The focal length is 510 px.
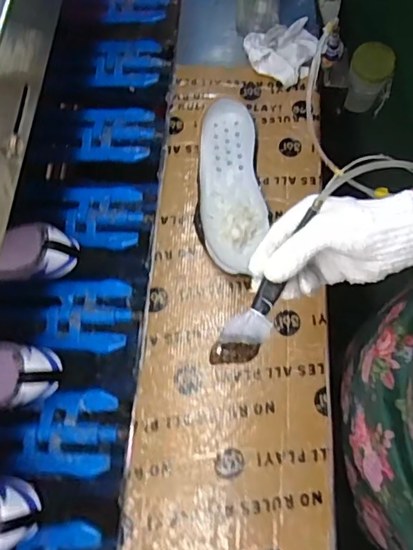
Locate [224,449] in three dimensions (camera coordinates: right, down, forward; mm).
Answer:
(24, 189, 644)

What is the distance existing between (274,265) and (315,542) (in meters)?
0.344

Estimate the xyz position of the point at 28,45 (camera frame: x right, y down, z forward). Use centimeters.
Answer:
(-27.2, -35.3, 76.1)

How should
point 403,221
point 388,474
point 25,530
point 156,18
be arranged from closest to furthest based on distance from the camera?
point 403,221 < point 388,474 < point 25,530 < point 156,18

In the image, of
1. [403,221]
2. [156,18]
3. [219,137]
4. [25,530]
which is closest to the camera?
[403,221]

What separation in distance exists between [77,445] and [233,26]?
2.086 ft

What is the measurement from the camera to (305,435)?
637 millimetres

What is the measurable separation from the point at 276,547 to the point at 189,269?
1.040 ft

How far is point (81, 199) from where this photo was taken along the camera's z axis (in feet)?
2.562

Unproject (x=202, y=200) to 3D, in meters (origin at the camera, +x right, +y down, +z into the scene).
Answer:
(-0.005, -0.104, 0.691)

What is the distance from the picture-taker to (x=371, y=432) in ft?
1.915

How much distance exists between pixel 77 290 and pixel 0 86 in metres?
0.322

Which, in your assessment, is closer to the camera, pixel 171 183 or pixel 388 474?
pixel 388 474

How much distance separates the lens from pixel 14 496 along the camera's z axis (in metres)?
0.609

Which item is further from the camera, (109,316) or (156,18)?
(156,18)

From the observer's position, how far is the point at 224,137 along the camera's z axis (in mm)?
718

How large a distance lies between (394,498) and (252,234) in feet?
1.062

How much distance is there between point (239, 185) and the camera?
705 mm

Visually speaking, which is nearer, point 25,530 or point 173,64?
point 25,530

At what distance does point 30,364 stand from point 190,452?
20.4cm

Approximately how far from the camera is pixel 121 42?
2.716ft

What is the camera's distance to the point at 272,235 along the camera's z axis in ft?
1.482

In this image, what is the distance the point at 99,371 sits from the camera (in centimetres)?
88.2
